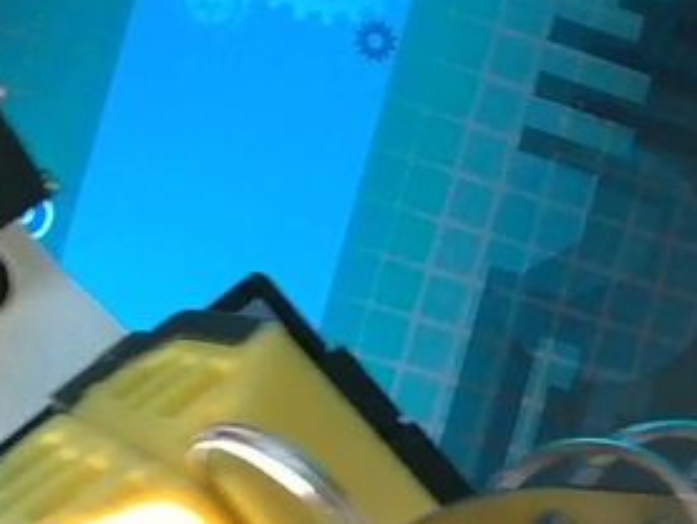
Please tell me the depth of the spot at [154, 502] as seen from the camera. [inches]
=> 3.9 inches, roughly.
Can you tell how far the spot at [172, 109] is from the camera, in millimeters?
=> 733 millimeters, roughly.
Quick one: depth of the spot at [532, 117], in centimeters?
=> It's 75.9 centimeters away.
